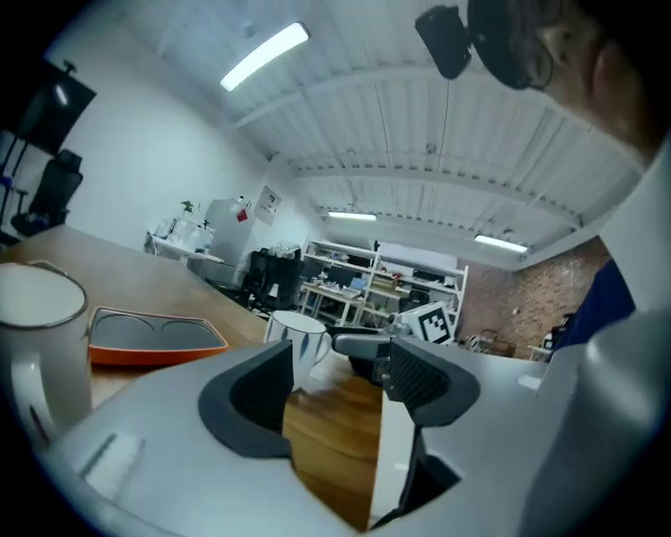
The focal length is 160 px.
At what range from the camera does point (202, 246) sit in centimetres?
118.3

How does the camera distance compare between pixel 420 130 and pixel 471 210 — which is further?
pixel 471 210

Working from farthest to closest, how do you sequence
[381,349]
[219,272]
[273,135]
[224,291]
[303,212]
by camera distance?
[303,212]
[273,135]
[219,272]
[224,291]
[381,349]

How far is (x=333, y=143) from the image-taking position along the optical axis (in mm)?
2182

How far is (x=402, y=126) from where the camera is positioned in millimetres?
1549

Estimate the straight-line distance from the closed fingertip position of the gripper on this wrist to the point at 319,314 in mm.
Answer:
3888

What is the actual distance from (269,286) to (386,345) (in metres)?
1.942

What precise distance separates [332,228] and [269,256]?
3.183 m

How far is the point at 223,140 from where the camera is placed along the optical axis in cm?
176.1

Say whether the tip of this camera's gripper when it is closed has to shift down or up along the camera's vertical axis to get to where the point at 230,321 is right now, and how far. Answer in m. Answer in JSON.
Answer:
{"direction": "down", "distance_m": 0.080}

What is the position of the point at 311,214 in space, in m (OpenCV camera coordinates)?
(-0.696, -1.381, 4.198)

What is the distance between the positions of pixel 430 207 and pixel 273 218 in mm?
3255

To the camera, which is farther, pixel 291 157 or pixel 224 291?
pixel 291 157

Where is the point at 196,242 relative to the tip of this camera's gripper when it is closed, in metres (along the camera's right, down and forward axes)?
(-1.208, -0.241, 0.975)

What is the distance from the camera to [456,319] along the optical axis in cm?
247.1

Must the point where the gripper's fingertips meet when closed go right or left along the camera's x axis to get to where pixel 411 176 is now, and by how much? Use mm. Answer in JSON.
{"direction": "right", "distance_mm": 1171}

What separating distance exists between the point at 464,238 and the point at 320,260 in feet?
12.576

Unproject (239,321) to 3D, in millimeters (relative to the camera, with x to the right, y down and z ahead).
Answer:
(-239, 139, 340)

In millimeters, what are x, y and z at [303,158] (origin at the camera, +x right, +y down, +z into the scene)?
(-666, -2090, 2750)

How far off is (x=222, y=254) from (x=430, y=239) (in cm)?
453.0

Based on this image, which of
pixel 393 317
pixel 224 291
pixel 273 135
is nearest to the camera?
pixel 393 317

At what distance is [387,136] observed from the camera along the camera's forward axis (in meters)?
1.791

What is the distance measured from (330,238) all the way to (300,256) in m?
3.131

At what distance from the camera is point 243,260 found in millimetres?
2581

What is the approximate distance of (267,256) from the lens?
75.41 inches

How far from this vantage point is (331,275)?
11.842 ft

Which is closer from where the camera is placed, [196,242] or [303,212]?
[196,242]
